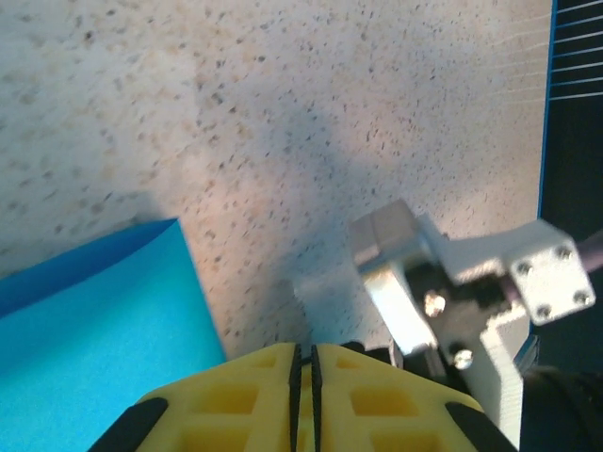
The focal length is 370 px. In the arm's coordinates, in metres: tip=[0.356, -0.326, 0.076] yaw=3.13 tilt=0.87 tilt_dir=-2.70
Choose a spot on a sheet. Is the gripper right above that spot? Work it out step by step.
Sheet: pixel (86, 340)
Where the gripper would land: (186, 303)
Offset right in the image ≈ -0.034 m
Offset up in the image ≈ -0.003 m
Image right, in the arm's axes = (cos(yaw), sin(yaw)) = (cos(3.13), sin(3.13)) = (-1.000, 0.012)
Image up, in the arm's axes = (-sin(yaw), cos(yaw)) = (-0.012, -1.000)
Move = offset right · image right + offset up · image up = -0.034 · (-1.000, 0.012) + (-0.003) · (-0.012, -1.000) = (0.034, 0.003) m
Target = tip + move = (0.356, -0.326) + (0.034, 0.003) = (0.390, -0.323) m
Distance to move = √(0.034² + 0.003²) = 0.034 m
Lined up (within 0.02 m)? 0.034 ≥ 0.02, so no
